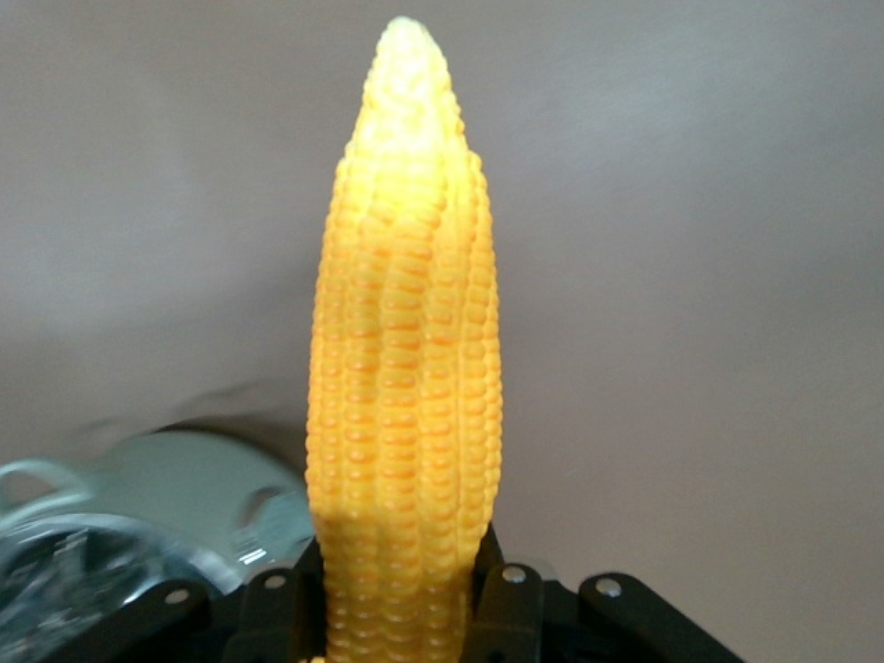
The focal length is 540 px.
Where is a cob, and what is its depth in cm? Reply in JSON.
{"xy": [404, 413], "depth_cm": 11.8}
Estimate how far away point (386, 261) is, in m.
0.115
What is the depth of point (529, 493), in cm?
44.5
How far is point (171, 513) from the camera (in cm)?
33.5
